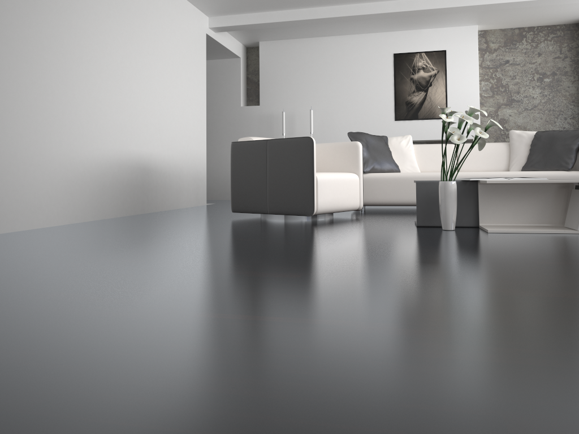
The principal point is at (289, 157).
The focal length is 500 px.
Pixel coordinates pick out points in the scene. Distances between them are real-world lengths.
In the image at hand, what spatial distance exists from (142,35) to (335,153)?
90.1 inches

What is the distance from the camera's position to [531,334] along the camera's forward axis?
108cm

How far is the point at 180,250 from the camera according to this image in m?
2.40

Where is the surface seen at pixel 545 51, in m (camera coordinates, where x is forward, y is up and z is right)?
(7.16, 1.53, 3.69)

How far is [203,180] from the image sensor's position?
252 inches

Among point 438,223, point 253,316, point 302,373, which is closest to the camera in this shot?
point 302,373

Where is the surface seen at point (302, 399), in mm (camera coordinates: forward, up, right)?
(770, -375, 21)

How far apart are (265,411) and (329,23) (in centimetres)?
666

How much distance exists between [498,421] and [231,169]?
371 cm

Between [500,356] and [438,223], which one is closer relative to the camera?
[500,356]

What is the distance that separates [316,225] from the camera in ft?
11.6

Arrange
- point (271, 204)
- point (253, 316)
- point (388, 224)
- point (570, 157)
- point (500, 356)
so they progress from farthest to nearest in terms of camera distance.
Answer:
point (570, 157) → point (271, 204) → point (388, 224) → point (253, 316) → point (500, 356)

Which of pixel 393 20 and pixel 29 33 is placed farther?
pixel 393 20

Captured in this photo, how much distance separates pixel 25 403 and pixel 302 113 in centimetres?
701

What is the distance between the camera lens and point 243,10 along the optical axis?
252 inches

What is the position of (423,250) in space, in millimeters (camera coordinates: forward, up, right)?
(2327, -434, 628)

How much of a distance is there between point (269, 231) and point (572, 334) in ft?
7.29

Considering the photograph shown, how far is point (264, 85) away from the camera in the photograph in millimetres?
7828

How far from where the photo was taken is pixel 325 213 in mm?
3964

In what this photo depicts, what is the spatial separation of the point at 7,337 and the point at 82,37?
344 cm

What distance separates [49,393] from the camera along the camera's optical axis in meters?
0.80

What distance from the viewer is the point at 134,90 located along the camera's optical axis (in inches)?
190

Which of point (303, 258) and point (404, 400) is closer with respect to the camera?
point (404, 400)
